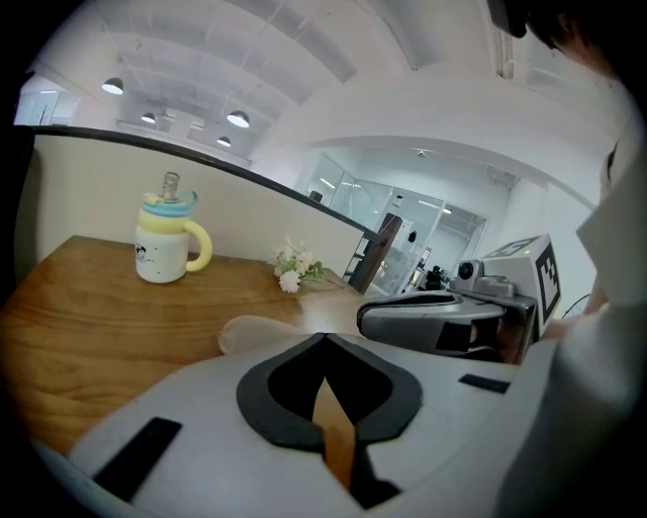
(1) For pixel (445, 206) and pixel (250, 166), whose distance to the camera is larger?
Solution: pixel (250, 166)
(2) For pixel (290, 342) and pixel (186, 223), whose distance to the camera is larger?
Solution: pixel (186, 223)
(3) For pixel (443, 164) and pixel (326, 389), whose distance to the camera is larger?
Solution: pixel (443, 164)
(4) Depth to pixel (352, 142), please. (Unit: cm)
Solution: 196
